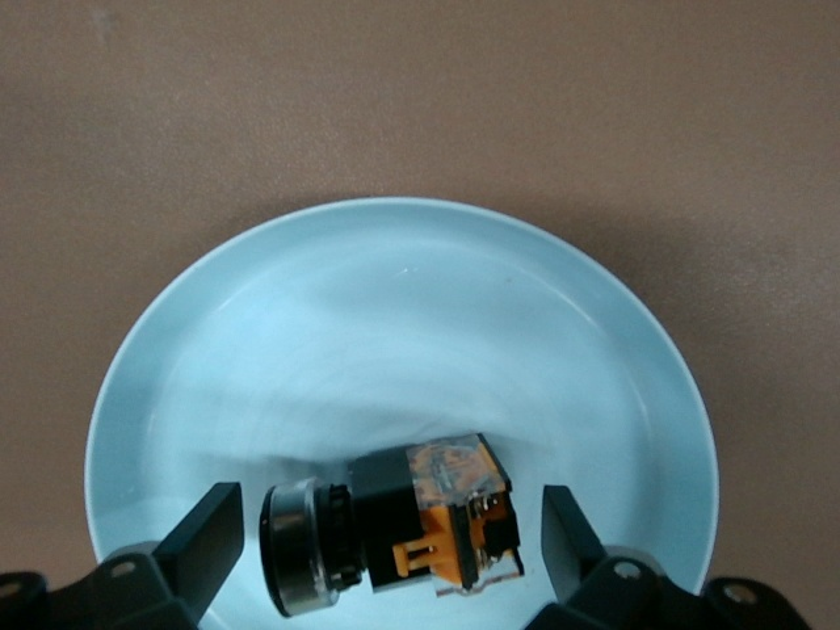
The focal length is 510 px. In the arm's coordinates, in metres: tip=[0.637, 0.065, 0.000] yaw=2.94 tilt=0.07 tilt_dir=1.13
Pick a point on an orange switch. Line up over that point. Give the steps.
Orange switch: at (420, 526)
Going straight down, the gripper lands at: (392, 512)
Error right in the image ≈ 0.010 m
Error up in the image ≈ 0.014 m, ignoring height (the point only appears below the landing spot because of the viewpoint)
Image right, in the arm's axes = (cos(yaw), sin(yaw)) = (cos(2.94), sin(2.94)) = (-0.980, 0.200)
Image up, in the arm's axes = (-sin(yaw), cos(yaw)) = (-0.200, -0.980)
Move = error right × image right + error up × image up = 0.010 × (-0.980, 0.200) + 0.014 × (-0.200, -0.980) = (-0.013, -0.012) m
Target = tip + move = (0.637, 0.065) + (-0.013, -0.012) = (0.624, 0.053) m
Length of the move = √((-0.013)² + (-0.012)²) = 0.018 m
Already lined up (within 0.02 m)? 0.018 < 0.02, so yes
